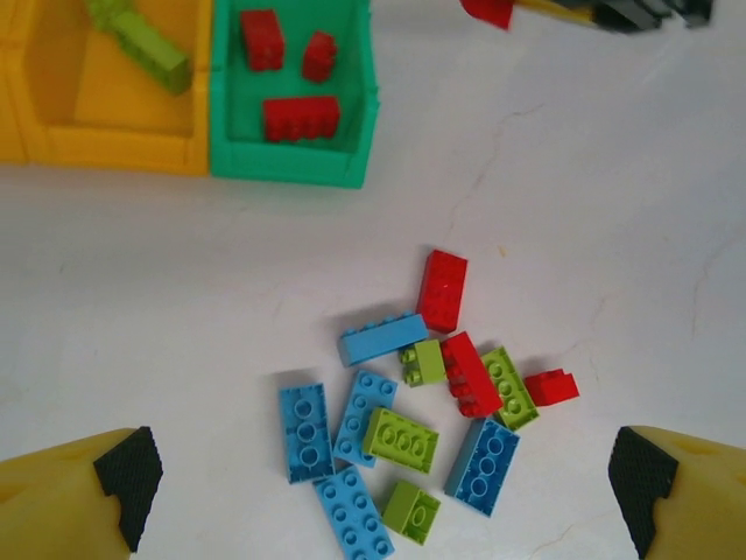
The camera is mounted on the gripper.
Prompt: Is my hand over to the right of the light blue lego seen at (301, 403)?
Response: Yes.

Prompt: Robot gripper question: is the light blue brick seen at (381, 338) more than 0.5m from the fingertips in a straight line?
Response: No.

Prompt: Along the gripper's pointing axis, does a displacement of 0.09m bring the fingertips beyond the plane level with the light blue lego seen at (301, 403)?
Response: No.

